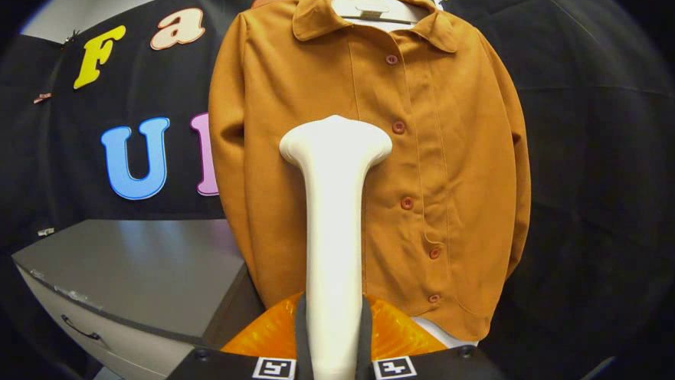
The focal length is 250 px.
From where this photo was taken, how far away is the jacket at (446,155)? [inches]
approximately 11.2 in

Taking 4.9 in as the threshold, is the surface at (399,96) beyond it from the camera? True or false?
true

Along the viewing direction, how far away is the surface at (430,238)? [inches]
approximately 11.5 in

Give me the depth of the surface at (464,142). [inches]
approximately 11.2 in

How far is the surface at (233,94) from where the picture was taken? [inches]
approximately 10.3 in

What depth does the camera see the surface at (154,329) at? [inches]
approximately 5.0 in

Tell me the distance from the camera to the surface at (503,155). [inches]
approximately 11.3 in

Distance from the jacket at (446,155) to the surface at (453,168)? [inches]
approximately 0.9 in

